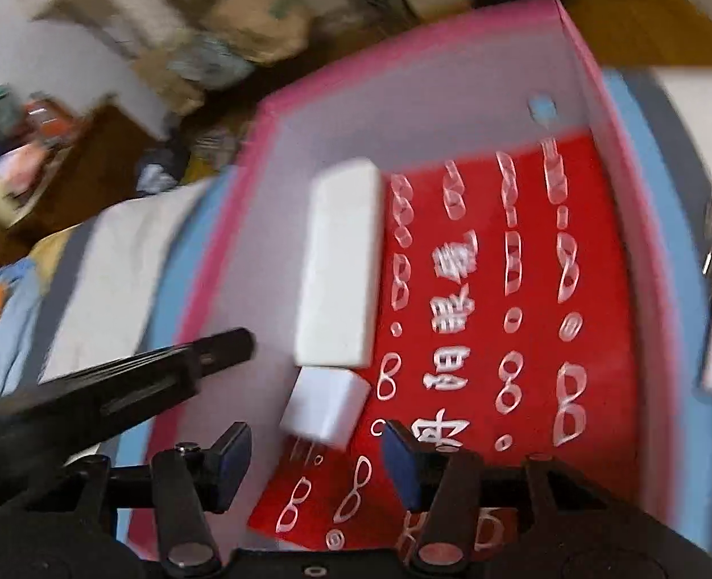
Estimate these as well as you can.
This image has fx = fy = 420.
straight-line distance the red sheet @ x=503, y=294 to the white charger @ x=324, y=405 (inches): 4.4
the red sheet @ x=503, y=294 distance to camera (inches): 8.5
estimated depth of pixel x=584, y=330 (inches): 6.8
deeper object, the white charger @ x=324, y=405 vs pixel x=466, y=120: pixel x=466, y=120
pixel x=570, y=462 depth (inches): 5.8
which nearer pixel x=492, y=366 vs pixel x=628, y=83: pixel x=492, y=366
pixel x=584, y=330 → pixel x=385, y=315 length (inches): 4.8
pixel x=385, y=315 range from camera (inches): 10.2
